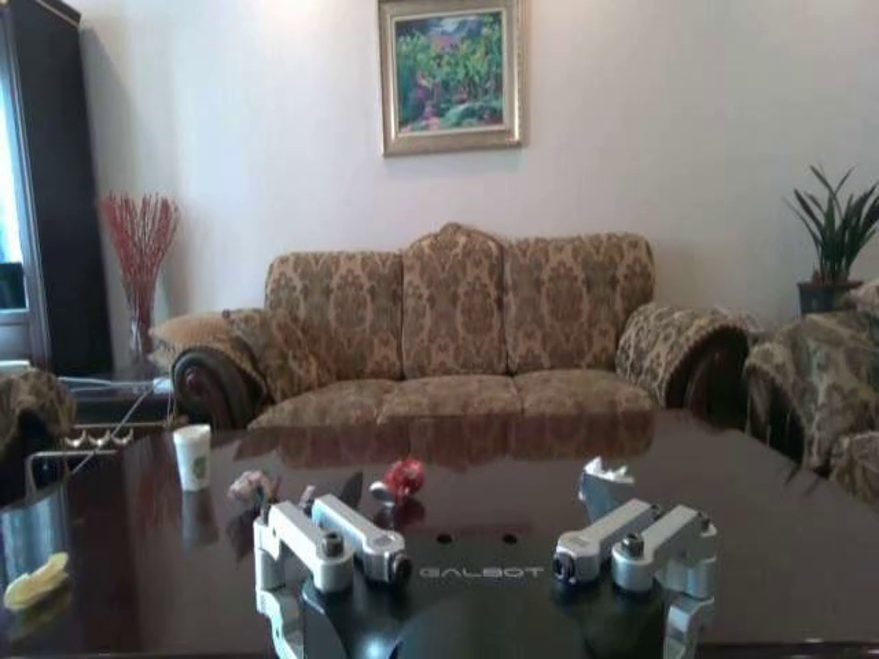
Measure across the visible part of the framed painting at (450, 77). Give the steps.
Real size ~ 80.6 cm
Edge pixels: (382, 77), (522, 77)
Size in the image = 522 - 382 = 140 px
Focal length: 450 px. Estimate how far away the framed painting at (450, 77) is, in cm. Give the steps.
Distance = focal length * real size / size in the image = 450 * 80.6 / 140 = 259.1 cm
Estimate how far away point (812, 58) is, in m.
2.419
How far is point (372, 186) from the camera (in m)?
2.667
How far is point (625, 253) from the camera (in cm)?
227.0
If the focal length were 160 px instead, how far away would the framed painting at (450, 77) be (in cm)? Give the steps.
Distance = focal length * real size / size in the image = 160 * 80.6 / 140 = 92.1 cm
